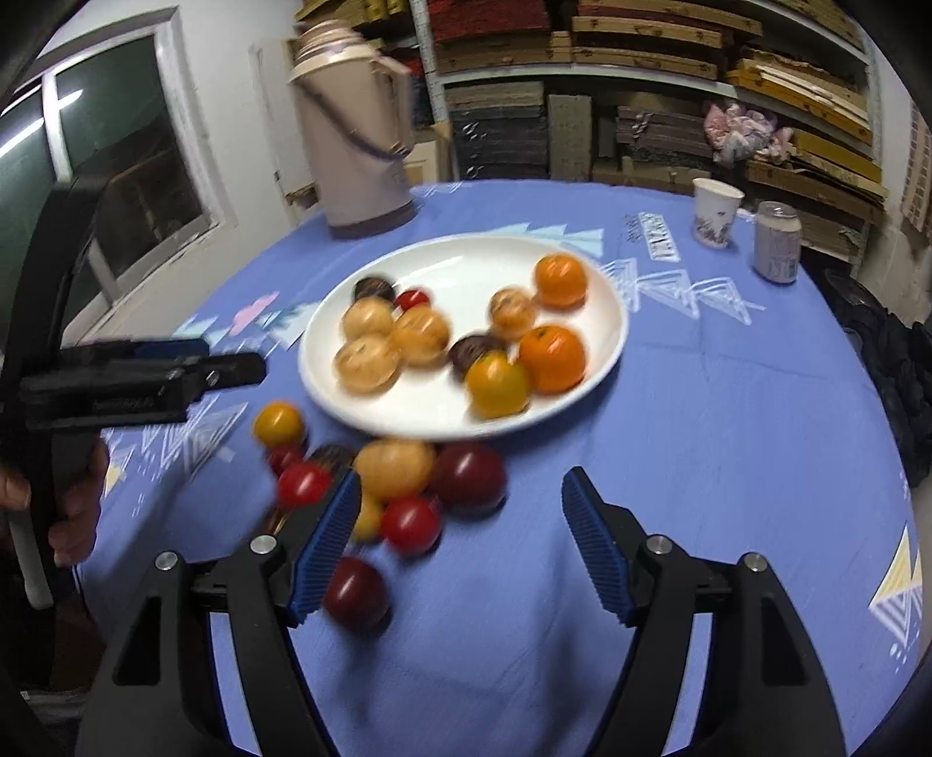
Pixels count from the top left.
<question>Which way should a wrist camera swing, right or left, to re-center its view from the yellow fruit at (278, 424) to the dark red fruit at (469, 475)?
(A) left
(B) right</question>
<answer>(B) right</answer>
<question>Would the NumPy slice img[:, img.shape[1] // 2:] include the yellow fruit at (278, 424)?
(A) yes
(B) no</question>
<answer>(B) no</answer>
